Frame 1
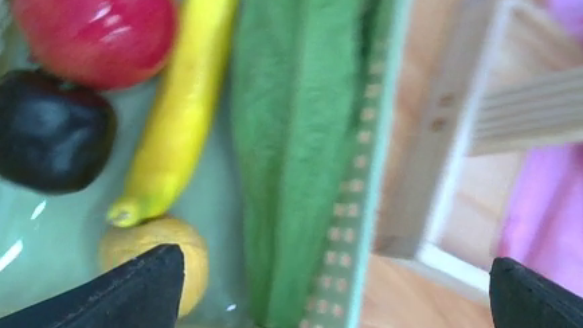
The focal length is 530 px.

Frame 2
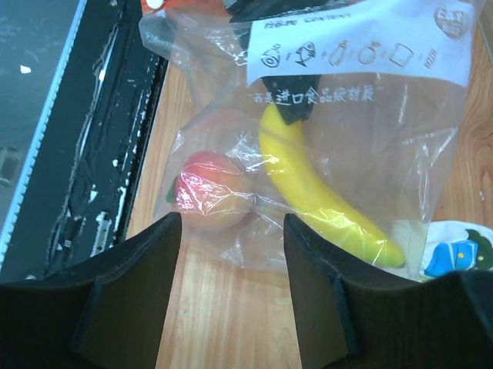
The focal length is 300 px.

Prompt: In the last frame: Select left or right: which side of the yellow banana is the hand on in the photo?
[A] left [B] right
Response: [A] left

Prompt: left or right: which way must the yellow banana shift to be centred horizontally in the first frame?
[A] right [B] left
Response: [A] right

